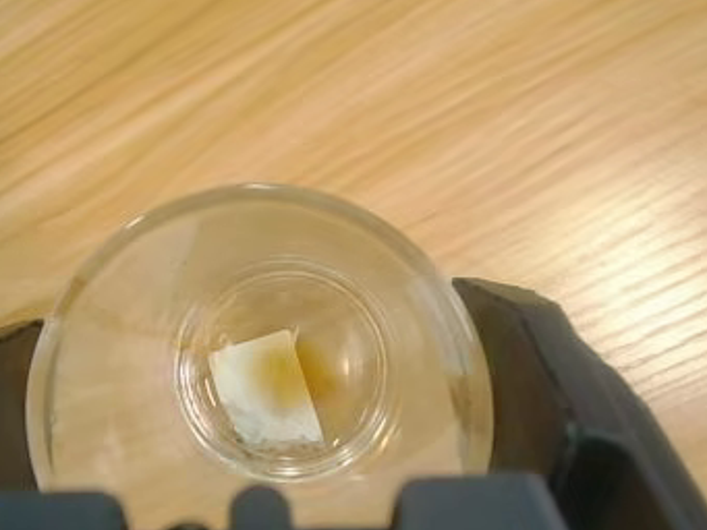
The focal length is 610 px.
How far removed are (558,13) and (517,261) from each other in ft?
0.211

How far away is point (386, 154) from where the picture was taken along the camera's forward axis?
0.580ft

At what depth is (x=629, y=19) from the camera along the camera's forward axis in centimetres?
18.0

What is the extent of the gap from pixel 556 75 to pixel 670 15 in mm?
31

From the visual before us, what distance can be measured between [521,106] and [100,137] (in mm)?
116

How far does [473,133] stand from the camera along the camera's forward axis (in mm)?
178

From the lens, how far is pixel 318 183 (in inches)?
6.94

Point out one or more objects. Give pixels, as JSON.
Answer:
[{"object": "glass", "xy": [256, 340]}]

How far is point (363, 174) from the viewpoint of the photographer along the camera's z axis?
17.7 centimetres

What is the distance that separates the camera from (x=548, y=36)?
0.587 feet

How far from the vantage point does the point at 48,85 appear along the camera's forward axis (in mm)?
176

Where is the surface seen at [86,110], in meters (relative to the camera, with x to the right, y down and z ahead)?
(-0.077, -0.045, 0.176)

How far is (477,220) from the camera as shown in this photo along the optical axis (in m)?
0.177

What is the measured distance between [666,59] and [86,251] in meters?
0.163

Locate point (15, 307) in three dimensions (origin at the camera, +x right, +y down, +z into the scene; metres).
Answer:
(-0.101, 0.012, 0.172)
